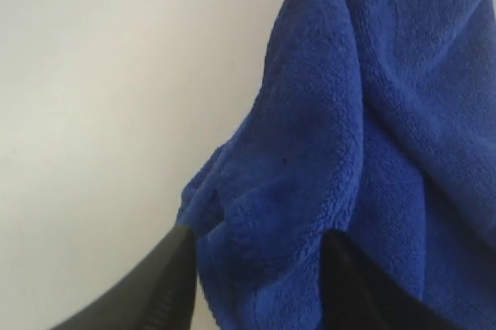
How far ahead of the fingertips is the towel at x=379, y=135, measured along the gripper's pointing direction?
5.3 centimeters
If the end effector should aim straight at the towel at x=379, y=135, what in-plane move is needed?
right: 4.8 centimeters / up: 1.9 centimeters
